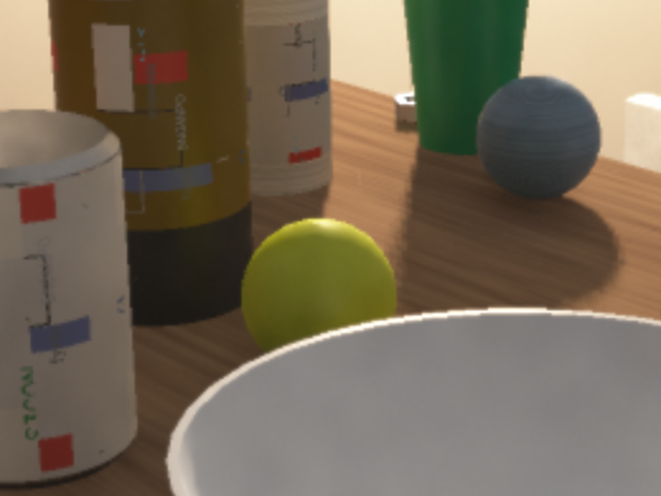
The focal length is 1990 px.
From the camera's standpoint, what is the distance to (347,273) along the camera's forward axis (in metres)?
0.702

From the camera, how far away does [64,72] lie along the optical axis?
0.760m

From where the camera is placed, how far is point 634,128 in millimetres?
2672

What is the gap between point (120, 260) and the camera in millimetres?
647

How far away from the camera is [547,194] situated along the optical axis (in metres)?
0.900

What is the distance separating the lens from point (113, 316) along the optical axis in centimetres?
64.5

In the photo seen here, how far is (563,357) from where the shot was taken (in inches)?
24.41
